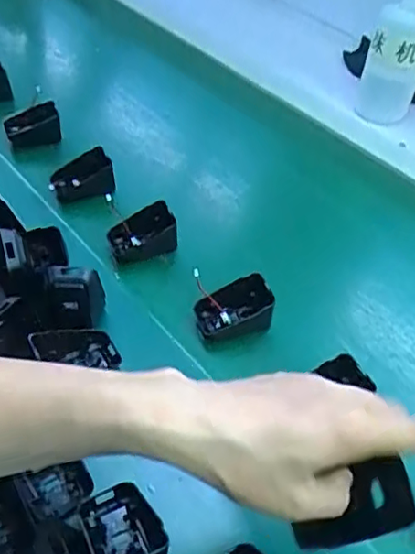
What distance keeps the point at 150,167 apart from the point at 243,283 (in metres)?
0.308

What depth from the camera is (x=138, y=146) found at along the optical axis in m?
0.793

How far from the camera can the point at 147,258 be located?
0.622 m

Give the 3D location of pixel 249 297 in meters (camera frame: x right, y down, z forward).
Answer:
(0.038, 0.018, 0.545)

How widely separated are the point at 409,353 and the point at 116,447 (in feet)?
1.107

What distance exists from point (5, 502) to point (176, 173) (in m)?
0.504

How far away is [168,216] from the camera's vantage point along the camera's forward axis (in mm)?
602

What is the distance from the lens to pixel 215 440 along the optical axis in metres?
0.285

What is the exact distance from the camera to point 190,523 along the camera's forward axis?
431mm

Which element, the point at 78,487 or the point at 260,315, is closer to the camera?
the point at 78,487

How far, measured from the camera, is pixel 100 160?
0.698 m

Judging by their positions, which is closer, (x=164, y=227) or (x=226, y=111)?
(x=164, y=227)

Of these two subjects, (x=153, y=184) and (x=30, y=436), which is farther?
(x=153, y=184)

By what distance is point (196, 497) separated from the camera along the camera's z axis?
434 mm

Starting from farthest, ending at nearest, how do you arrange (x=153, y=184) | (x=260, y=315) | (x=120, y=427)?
1. (x=153, y=184)
2. (x=260, y=315)
3. (x=120, y=427)

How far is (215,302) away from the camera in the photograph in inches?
21.47

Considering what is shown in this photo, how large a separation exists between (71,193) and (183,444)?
45.9cm

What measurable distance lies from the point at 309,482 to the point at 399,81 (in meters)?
0.710

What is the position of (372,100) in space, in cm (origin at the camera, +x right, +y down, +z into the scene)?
(23.5, -25.2, 86.1)

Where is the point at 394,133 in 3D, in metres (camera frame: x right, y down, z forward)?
(0.268, -0.206, 0.866)

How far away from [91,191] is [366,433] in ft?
1.585

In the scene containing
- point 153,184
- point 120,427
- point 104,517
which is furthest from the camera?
point 153,184

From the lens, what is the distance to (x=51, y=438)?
0.296m
